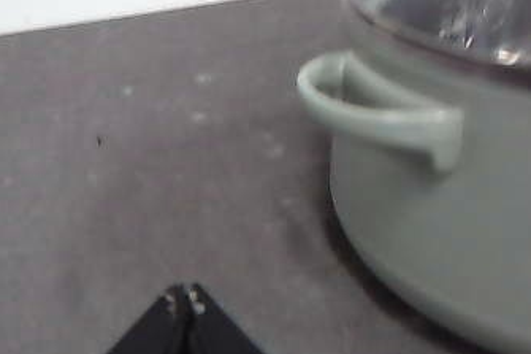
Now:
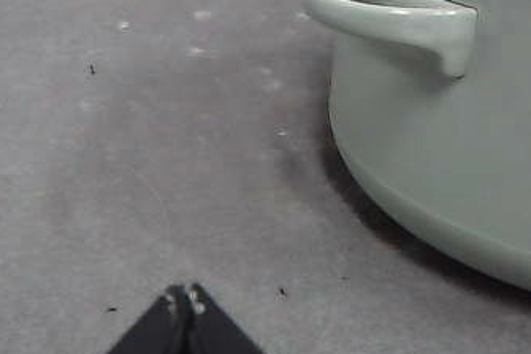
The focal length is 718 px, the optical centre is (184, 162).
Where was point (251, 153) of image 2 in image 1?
[256, 224]
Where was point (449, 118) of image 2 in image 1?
[444, 206]
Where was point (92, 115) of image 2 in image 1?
[101, 188]
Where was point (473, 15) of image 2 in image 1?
[460, 117]
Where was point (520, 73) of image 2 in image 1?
[509, 168]
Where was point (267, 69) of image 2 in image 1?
[268, 134]
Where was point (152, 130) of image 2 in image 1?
[160, 203]
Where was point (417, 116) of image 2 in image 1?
[414, 202]
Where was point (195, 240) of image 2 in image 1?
hidden
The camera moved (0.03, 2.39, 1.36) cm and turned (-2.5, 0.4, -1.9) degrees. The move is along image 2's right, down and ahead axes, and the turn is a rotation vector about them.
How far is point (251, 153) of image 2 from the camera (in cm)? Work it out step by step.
In image 1: (256, 224)
Lens distortion: small
Corrected for the turn = (256, 224) rotated by (2.5, -0.4, 1.9) degrees = (249, 195)
Shift in y = 195 - 153 = 42 px
Pixels from centre = 195 - 162 = 33 px
Depth = (focal length · move down - pixels from centre · move ahead) / shift = (718 · 2.39 - 33 · 1.36) / 42 = (1716.02 - 44.88) / 42 = 1671.14 / 42 = 39.8 cm
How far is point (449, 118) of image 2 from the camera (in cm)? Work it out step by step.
In image 1: (444, 206)
Lens distortion: small
Corrected for the turn = (444, 206) rotated by (2.5, -0.4, 1.9) degrees = (437, 183)
Shift in y = 183 - 118 = 65 px
Pixels from centre = 183 - 162 = 21 px
Depth = (focal length · move down - pixels from centre · move ahead) / shift = (718 · 2.39 - 21 · 1.36) / 65 = (1716.02 - 28.56) / 65 = 1687.46 / 65 = 26.0 cm
